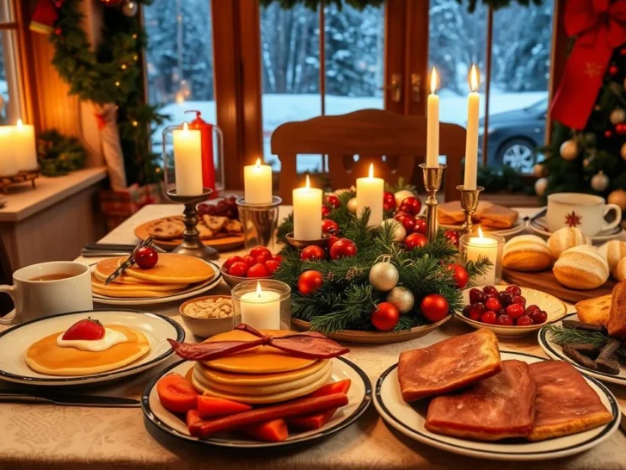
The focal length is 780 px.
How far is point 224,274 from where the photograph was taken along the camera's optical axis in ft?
4.63

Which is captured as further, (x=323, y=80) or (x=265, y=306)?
(x=323, y=80)

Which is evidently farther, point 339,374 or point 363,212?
point 363,212

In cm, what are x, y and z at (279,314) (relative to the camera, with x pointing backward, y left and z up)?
(-118, 5, -12)

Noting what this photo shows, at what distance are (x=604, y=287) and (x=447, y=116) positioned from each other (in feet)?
7.00

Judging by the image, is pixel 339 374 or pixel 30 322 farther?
pixel 30 322

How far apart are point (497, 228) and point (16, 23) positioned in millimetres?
1988

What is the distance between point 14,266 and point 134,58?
37.5 inches

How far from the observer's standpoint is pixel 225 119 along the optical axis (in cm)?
343

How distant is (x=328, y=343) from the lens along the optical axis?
0.97 meters

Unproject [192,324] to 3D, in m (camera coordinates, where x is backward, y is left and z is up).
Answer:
(-1.22, 0.18, -0.14)

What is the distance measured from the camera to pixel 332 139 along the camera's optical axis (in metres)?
2.29

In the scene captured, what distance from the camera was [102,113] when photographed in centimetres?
303

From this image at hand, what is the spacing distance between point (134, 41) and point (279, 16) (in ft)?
2.04

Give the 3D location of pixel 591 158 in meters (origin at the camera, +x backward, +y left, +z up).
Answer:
(-2.93, -1.06, 0.29)

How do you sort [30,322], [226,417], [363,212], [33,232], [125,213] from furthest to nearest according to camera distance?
1. [125,213]
2. [33,232]
3. [363,212]
4. [30,322]
5. [226,417]

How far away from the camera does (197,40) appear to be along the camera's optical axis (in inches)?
133

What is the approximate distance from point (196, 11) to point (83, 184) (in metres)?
0.93

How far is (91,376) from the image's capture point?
105 cm

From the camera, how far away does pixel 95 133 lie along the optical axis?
10.2 ft

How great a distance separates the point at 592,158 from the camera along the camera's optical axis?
9.60 feet

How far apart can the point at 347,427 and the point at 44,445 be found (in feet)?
1.16

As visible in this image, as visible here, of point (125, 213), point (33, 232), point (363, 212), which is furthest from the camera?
point (125, 213)
